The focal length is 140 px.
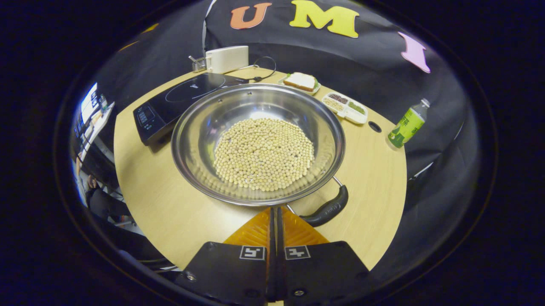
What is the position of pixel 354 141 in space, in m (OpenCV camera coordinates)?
(0.204, -0.043, 0.300)

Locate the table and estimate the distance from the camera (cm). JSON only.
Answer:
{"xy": [374, 191], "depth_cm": 21.4}

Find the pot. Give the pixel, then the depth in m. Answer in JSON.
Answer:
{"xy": [257, 144], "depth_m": 0.245}

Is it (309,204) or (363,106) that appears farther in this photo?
(363,106)

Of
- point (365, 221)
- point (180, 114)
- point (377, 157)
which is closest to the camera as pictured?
point (365, 221)

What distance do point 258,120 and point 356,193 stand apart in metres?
0.257

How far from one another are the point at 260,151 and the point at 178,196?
0.577 feet

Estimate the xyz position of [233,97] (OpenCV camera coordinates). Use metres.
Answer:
(-0.084, -0.138, 0.250)

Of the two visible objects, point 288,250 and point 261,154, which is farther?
point 261,154

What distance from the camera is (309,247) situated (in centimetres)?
6.6

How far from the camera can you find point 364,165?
254mm

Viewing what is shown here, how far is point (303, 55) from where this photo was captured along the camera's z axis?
50.5cm

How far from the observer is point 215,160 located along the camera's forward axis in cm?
21.9

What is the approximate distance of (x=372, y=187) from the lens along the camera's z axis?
22.0 cm

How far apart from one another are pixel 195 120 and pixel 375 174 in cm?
38.8

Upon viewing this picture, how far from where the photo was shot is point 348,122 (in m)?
0.347

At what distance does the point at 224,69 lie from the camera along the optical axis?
48.1 centimetres

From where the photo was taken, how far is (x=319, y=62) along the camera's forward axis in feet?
1.621

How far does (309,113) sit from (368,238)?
0.973 feet
